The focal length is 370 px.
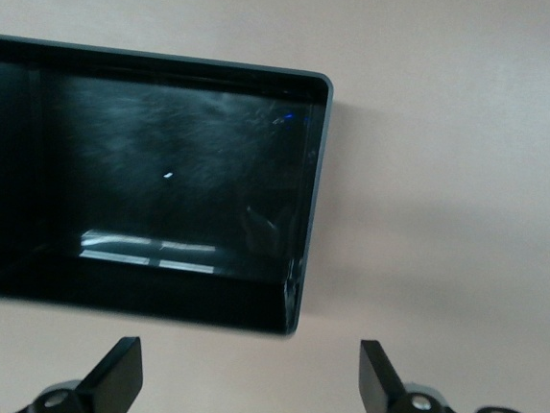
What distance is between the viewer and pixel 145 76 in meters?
0.396

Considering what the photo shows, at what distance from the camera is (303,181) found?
1.359 ft

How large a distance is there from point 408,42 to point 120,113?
1.025ft

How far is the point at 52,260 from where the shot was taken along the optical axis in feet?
1.441

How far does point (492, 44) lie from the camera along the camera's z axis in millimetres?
371

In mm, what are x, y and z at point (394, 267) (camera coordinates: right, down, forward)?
(141, 72, 435)

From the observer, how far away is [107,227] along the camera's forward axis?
1.450 feet

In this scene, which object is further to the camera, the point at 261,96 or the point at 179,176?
the point at 179,176

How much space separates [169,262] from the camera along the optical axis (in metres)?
0.448

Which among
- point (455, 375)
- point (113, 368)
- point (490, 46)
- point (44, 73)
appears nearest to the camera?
point (113, 368)

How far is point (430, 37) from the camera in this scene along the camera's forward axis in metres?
0.373

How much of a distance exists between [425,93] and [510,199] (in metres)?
0.153

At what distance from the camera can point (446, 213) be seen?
0.416 metres

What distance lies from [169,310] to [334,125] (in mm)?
258

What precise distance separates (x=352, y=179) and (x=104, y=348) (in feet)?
1.269

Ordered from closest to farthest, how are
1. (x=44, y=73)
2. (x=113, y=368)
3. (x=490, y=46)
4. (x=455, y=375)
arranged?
(x=113, y=368), (x=490, y=46), (x=44, y=73), (x=455, y=375)

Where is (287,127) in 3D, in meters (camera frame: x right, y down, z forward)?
(0.013, -0.085, 0.401)

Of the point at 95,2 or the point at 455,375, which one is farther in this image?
the point at 455,375

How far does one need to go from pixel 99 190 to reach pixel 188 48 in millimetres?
190

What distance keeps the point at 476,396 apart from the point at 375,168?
1.095 feet

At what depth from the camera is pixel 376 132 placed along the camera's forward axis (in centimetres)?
39.8

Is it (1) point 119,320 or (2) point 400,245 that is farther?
(1) point 119,320

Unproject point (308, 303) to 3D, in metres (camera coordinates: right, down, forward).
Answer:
(0.041, 0.118, 0.453)
